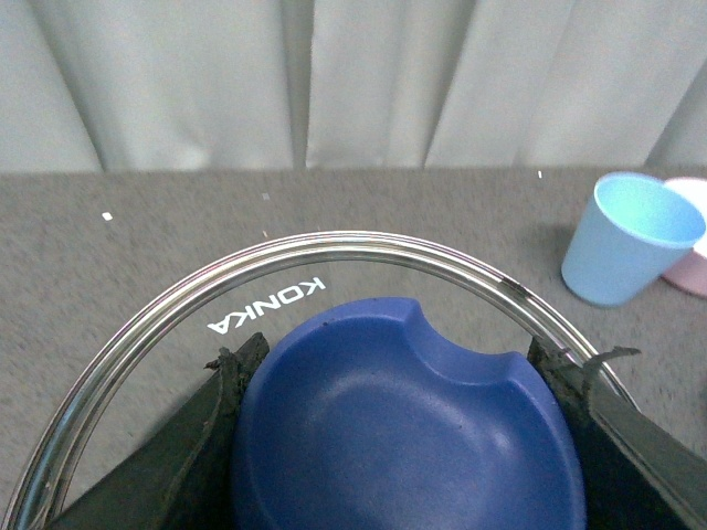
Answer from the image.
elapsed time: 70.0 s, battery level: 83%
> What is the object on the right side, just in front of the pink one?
It is a light blue cup.
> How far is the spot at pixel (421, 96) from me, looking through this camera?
16.0 inches
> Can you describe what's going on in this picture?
A gripper with dark fingers and a rounded blue part is over a clear round lid with a shiny metal rim on a grey surface, with a blue cup and a pink item to the right and a pale curtain behind.
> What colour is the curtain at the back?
The curtain is a pale greyish white.
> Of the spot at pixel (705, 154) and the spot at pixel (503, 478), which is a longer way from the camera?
The spot at pixel (705, 154)
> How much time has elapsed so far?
70.0 seconds have elapsed.
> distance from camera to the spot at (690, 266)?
13.7 inches
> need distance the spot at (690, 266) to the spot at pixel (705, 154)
9.3 inches
